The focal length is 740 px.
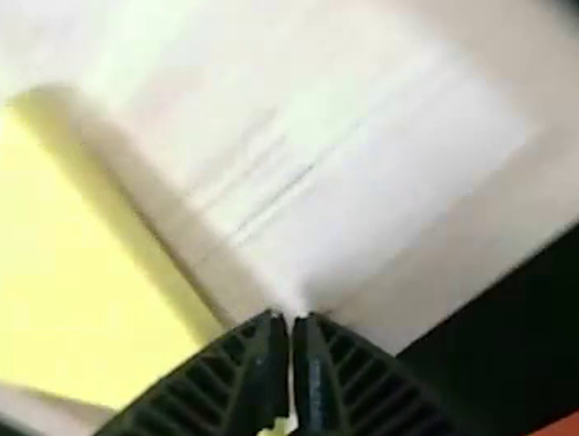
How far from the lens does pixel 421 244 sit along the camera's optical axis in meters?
0.116

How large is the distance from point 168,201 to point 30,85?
0.086 ft

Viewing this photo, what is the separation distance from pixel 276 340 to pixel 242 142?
0.112 ft

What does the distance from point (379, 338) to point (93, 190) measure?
5.4 cm

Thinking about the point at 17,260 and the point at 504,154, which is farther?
the point at 17,260

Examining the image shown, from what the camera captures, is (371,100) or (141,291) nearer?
(371,100)

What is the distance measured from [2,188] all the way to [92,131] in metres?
0.018

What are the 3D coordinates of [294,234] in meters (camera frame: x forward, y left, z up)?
(0.119, -0.001, -0.003)

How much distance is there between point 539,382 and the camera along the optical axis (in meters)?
0.130

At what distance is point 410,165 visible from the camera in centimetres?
10.9

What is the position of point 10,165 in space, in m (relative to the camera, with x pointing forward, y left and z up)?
(0.115, 0.042, 0.008)

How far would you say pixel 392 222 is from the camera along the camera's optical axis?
11.5 cm

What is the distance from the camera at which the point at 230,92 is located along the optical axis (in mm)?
106

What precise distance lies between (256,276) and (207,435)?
3.3 cm

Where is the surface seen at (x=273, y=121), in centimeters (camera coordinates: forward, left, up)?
(10.8, 0.2, 1.4)

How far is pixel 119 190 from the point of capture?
12.0 centimetres

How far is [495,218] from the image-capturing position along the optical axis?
0.366ft

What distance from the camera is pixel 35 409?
14.8cm

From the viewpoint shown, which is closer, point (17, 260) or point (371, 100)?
point (371, 100)

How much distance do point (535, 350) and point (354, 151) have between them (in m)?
0.049

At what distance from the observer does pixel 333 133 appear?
4.24 inches
